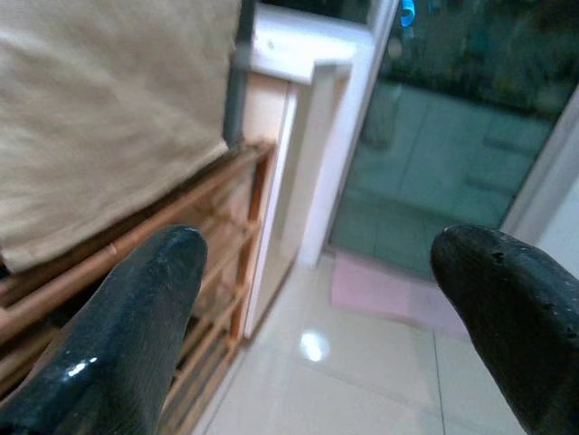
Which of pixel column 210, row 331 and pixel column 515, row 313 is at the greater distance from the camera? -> Comparing how far pixel column 210, row 331 and pixel column 515, row 313 are from the camera, the farther is pixel column 210, row 331.
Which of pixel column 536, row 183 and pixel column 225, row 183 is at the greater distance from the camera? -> Comparing how far pixel column 536, row 183 and pixel column 225, row 183 are from the camera, the farther is pixel column 536, row 183.
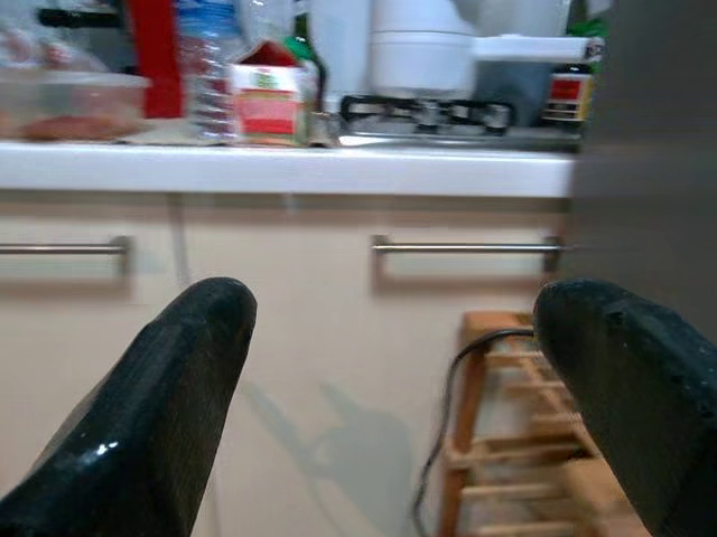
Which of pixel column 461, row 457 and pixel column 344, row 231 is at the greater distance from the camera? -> Comparing how far pixel column 461, row 457 and pixel column 344, row 231 are from the camera, the farther is pixel column 461, row 457.
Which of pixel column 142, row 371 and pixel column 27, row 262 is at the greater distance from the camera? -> Comparing how far pixel column 142, row 371 and pixel column 27, row 262 are from the camera, the farther is pixel column 27, row 262.
